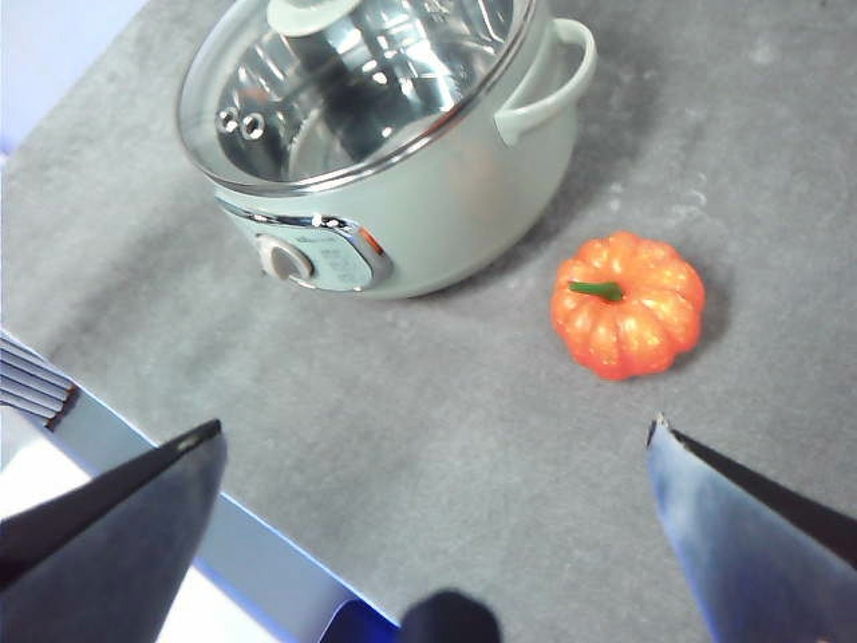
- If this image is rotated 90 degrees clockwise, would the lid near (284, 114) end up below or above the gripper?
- above
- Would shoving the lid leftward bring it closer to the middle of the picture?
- no
